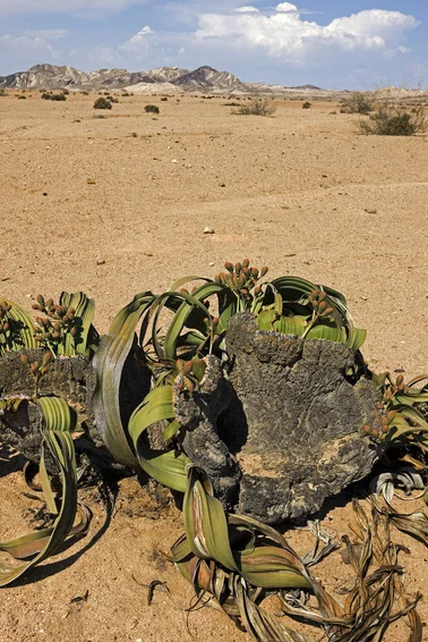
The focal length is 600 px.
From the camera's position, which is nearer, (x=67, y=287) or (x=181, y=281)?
(x=181, y=281)

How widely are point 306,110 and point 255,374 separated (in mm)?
16870

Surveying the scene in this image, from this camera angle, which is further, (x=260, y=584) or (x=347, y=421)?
(x=347, y=421)

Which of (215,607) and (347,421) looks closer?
(215,607)

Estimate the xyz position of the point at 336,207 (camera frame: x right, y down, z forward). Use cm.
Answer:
(121, -112, 593)

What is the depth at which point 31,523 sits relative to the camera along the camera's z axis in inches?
75.1

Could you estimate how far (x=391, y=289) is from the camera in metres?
3.99

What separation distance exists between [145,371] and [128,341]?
0.32 metres

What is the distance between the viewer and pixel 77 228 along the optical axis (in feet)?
17.1

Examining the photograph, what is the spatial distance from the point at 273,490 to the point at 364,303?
2.29 meters

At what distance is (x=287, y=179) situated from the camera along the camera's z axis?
6965 millimetres

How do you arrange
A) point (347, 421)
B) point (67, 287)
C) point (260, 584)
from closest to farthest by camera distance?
point (260, 584) < point (347, 421) < point (67, 287)

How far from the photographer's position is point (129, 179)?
6.70 meters

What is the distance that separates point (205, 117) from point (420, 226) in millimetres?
8552

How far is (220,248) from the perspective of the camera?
4725 millimetres

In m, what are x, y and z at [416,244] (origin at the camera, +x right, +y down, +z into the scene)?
(1.65, -0.62, 4.92)

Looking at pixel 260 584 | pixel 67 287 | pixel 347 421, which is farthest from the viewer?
pixel 67 287

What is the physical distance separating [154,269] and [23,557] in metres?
2.79

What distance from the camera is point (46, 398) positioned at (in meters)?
1.76

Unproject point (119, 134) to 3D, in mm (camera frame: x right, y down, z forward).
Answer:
(-1496, -2947, 9562)

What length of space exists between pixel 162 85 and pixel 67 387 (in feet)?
182

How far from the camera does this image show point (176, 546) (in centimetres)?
174

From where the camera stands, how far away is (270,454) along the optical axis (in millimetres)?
1940
